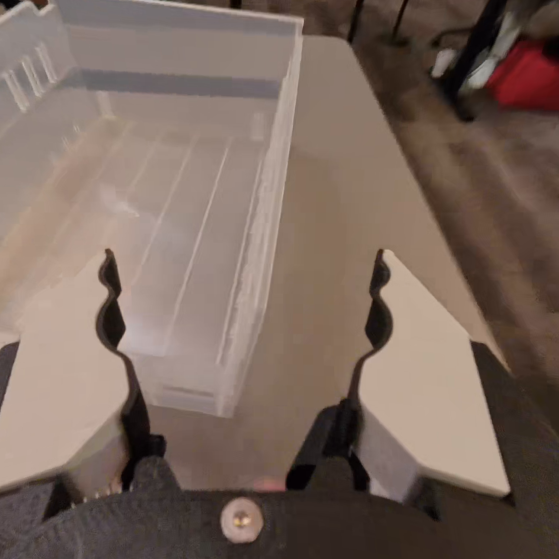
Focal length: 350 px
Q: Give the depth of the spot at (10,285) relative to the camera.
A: Roughly 21.9 cm.
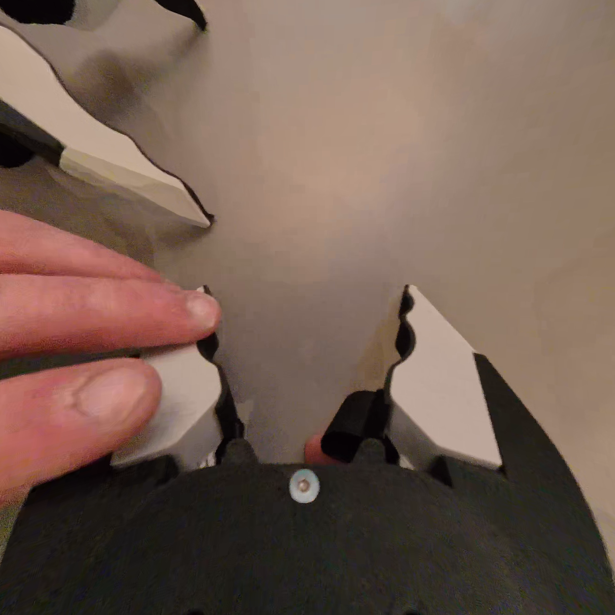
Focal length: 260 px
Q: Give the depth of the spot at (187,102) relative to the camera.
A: Roughly 16.4 cm.
